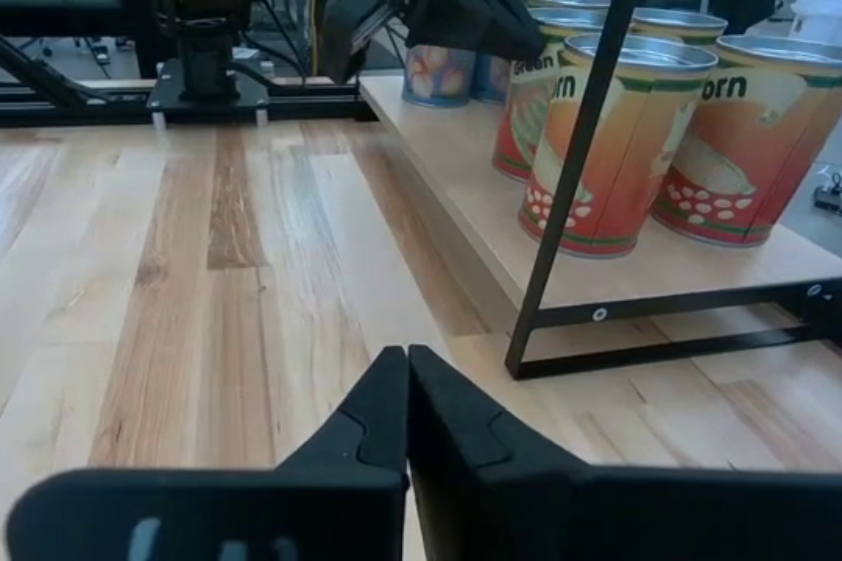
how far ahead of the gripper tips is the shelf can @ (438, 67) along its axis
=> Something like 40.2 cm.
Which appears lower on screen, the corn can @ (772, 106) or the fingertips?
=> In the photo, the fingertips appear lower than the corn can @ (772, 106).
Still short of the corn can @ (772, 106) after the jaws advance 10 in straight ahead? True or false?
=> False.
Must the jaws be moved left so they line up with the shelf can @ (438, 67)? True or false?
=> False.
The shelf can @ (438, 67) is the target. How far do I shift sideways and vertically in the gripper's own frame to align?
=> You'd move 6.6 cm right and 8.0 cm up.
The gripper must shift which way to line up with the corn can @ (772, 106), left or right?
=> The corn can @ (772, 106)? right.
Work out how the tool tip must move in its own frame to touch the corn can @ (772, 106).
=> Move 19.6 cm right, 5.1 cm up and 16.7 cm forward.
